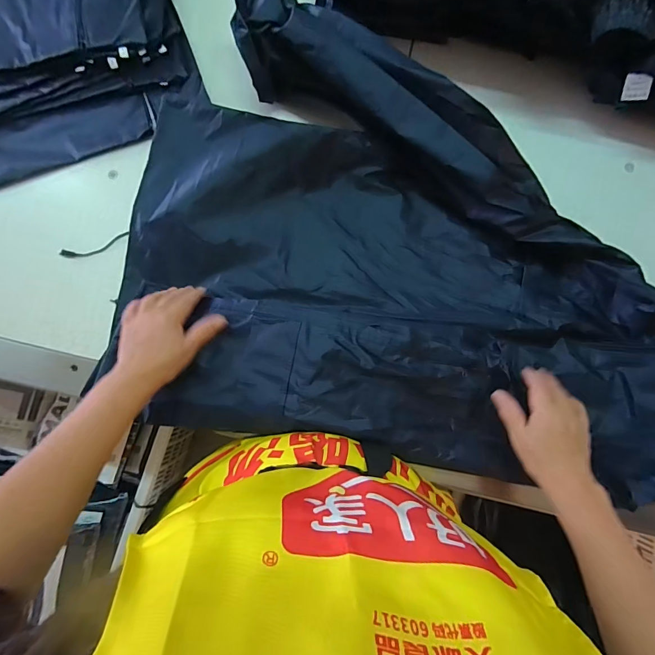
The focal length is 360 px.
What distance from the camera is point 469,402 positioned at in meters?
0.448

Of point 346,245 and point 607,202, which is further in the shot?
point 607,202

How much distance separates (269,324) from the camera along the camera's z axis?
17.27 inches

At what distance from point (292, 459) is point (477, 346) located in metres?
0.262

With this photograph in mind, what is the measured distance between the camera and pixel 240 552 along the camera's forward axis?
0.208 m

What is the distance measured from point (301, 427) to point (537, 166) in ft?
1.913

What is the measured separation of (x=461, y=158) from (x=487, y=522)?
32.06 inches

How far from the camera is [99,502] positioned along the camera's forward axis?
910mm

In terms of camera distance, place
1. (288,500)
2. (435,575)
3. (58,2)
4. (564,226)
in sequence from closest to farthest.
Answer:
1. (435,575)
2. (288,500)
3. (564,226)
4. (58,2)

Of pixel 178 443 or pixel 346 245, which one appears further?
pixel 178 443

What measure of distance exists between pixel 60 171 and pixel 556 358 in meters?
0.717

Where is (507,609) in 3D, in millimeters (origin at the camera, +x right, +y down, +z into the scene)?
(104, 162, 208)

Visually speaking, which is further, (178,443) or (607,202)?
(178,443)

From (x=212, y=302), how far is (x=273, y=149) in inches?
8.39

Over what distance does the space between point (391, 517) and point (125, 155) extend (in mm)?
561

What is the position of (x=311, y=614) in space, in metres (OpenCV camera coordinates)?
(-0.007, 0.141, 0.183)

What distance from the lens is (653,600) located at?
30.2 centimetres

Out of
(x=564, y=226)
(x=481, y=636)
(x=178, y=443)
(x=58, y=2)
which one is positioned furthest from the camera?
(x=178, y=443)

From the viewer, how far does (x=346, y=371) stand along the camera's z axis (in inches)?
16.84

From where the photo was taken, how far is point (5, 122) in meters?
0.521

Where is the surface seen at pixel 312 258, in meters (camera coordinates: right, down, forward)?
(-0.019, -0.093, 0.484)

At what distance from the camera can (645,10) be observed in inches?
15.78

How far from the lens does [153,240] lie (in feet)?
1.577
